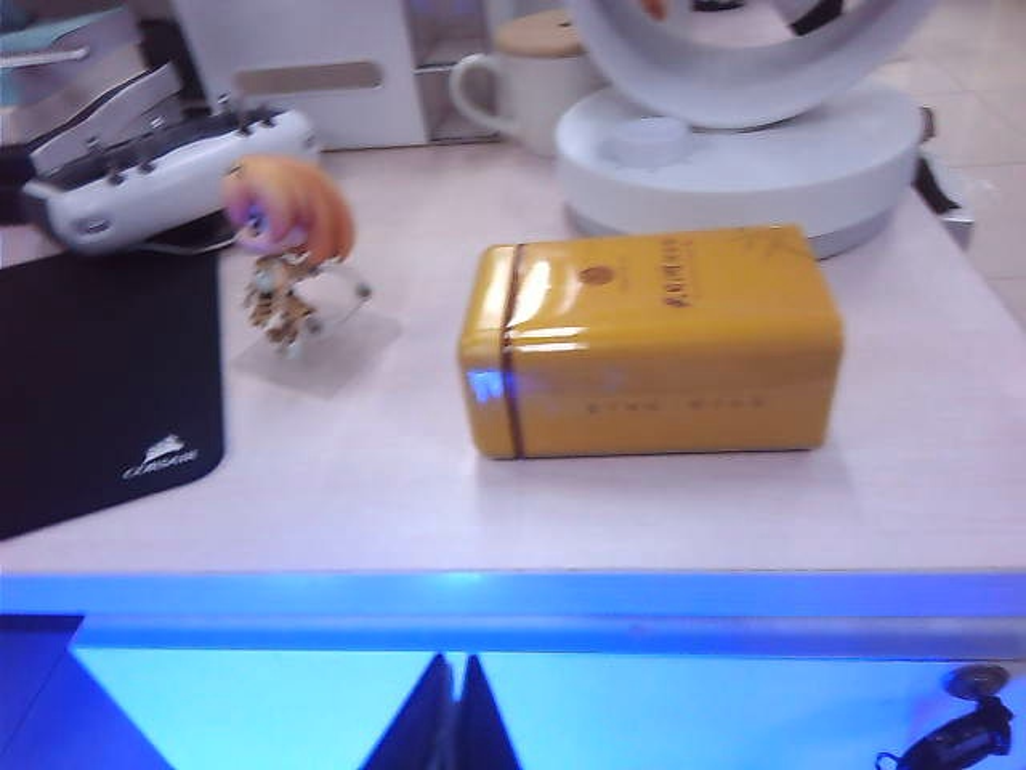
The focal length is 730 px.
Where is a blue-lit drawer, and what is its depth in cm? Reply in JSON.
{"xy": [642, 692], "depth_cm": 30.5}
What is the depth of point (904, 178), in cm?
37.7
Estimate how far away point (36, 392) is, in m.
0.363
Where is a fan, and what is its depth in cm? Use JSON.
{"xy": [738, 153], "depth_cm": 38.6}
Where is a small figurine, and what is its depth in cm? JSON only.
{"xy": [286, 241], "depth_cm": 32.0}
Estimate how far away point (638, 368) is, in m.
0.257
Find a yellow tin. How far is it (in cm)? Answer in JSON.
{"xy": [650, 340], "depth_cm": 25.2}
